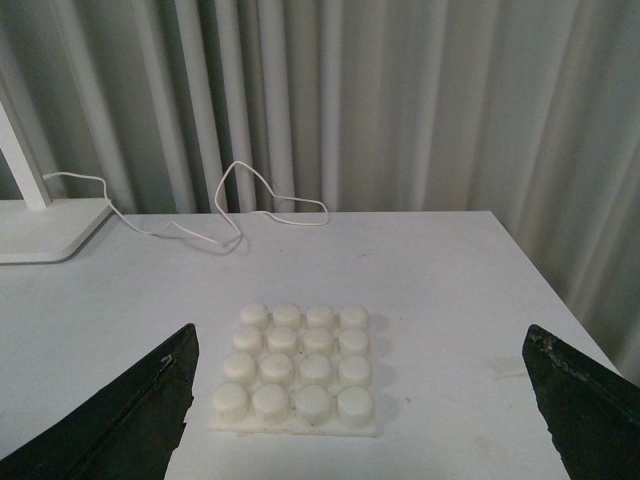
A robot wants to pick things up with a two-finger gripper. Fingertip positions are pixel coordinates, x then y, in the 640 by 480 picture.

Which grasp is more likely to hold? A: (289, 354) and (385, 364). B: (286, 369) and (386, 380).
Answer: B

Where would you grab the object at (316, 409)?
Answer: [[294, 365], [380, 378]]

